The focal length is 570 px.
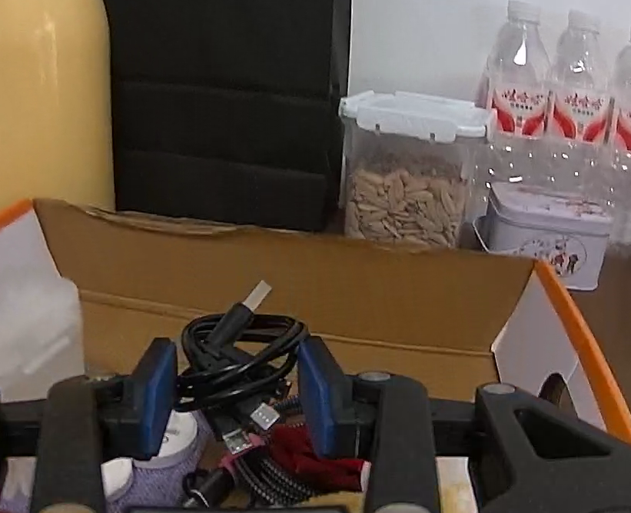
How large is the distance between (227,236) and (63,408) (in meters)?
0.258

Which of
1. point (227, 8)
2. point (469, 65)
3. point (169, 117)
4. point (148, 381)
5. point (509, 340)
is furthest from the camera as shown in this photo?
point (469, 65)

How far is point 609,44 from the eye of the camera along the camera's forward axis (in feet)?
1.573

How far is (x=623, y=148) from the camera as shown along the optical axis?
0.476 metres

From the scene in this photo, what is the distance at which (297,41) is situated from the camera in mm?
431

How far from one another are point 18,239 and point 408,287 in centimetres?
24.2

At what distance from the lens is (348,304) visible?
34.6cm

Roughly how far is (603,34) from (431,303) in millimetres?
351

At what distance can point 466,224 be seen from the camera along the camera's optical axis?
1.585ft

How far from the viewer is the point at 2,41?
1.082 ft

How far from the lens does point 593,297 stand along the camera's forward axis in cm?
44.3

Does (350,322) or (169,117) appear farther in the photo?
(169,117)

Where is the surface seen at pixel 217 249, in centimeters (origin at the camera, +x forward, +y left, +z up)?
(34.1, 5.9, 0.4)

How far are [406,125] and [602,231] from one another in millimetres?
188

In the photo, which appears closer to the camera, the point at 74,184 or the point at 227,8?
the point at 74,184

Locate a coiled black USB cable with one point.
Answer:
(237, 338)

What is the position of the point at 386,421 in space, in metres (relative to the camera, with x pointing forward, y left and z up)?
(0.085, -0.011, -0.025)

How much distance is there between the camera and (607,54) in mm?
480
